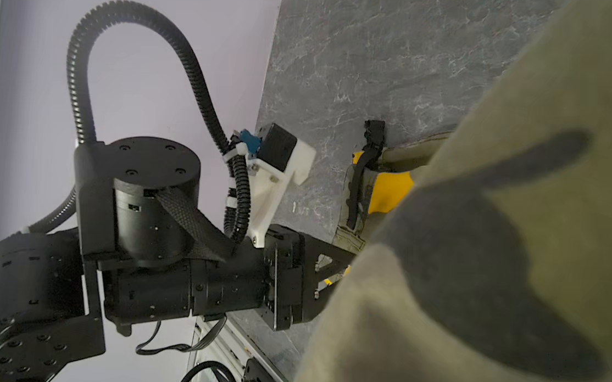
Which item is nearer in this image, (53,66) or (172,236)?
(172,236)

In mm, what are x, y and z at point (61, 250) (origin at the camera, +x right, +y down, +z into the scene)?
(-149, 35, 222)

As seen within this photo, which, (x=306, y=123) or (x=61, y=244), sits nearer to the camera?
(x=61, y=244)

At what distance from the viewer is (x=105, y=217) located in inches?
7.66

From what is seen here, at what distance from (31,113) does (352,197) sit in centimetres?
46.9

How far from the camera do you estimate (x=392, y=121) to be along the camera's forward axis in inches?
17.33

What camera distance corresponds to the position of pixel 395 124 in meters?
0.44

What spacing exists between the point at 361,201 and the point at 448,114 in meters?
0.12

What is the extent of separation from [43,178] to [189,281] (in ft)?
1.50

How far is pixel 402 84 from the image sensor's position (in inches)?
17.15

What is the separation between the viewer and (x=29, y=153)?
0.54 metres

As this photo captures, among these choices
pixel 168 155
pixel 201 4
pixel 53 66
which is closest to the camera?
pixel 168 155

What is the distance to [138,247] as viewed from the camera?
0.20m

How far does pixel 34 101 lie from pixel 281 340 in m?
0.48

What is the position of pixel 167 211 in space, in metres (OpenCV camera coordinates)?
(-0.076, 0.011, 0.203)

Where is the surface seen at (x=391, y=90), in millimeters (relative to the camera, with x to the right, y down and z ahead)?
(100, -108, 449)

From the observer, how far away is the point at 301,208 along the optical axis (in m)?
0.55

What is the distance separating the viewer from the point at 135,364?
27.44 inches

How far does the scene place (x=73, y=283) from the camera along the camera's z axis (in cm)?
21.3

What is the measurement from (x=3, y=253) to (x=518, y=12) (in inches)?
17.18

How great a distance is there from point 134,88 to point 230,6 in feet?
0.69

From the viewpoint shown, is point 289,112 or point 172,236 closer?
point 172,236

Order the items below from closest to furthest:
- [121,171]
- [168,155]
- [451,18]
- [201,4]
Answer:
[121,171]
[168,155]
[451,18]
[201,4]
